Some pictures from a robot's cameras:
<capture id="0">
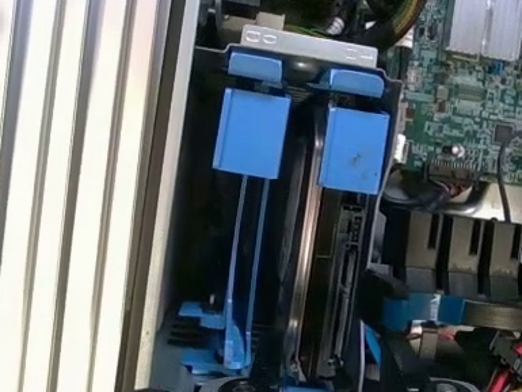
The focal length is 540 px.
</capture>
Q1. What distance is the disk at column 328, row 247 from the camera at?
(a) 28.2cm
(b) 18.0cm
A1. b

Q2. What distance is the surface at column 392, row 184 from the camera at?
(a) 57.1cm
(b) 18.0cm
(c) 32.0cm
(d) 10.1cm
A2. c

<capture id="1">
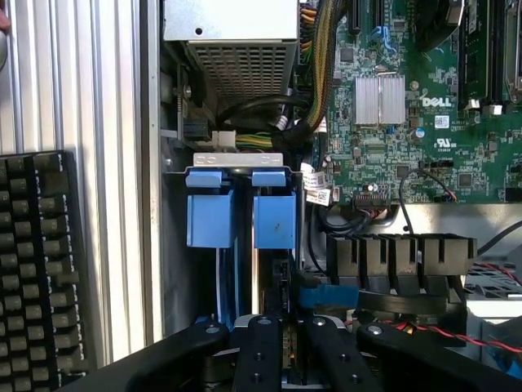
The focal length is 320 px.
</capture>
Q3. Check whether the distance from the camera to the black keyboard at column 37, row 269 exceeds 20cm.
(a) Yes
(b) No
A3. a

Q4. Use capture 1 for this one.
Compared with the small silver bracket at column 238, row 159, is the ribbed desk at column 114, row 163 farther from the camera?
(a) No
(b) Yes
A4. b

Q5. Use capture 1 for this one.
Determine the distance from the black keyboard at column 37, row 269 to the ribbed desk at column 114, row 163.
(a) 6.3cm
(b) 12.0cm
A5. b

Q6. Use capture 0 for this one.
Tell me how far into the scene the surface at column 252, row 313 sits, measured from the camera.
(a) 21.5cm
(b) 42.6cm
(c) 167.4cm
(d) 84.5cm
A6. a

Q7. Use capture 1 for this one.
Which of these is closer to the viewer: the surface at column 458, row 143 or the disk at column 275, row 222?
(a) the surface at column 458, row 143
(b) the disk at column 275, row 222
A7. b

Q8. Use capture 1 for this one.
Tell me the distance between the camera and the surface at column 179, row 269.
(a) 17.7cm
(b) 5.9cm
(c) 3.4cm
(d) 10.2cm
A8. a

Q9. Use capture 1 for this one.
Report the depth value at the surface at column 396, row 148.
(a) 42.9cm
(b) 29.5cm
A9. b

